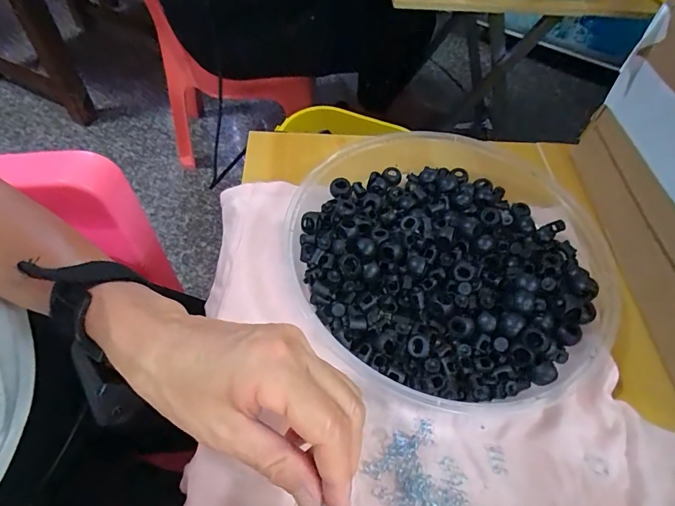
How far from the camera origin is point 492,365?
0.264m

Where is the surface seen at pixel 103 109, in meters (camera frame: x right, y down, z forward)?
(-0.658, -0.405, 1.142)

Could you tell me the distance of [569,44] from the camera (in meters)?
1.411

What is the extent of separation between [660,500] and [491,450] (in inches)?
3.84

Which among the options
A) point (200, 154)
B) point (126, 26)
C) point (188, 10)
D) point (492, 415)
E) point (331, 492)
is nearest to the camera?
point (331, 492)

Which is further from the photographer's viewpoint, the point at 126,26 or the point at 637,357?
the point at 126,26

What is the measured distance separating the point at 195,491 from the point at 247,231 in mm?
183

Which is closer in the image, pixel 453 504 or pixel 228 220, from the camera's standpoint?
pixel 453 504

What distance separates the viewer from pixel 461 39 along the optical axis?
4.643 ft

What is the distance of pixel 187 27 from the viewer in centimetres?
68.5

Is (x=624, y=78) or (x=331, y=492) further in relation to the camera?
(x=624, y=78)

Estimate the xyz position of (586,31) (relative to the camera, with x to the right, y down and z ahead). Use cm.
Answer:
(82.4, -73.4, 134.1)

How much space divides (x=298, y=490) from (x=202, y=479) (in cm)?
7.9

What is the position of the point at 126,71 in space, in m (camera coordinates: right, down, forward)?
(-0.702, -0.606, 1.350)

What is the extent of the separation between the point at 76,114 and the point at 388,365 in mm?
1207

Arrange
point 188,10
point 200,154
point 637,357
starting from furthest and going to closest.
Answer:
point 200,154 > point 188,10 > point 637,357

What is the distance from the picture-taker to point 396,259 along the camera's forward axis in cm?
29.9

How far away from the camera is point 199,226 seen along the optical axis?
0.969 m

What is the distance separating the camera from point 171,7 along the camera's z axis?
0.666 metres

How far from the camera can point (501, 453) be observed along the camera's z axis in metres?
0.249

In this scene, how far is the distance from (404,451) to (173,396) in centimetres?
13.9

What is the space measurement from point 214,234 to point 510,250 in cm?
77.5

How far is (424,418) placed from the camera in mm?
254
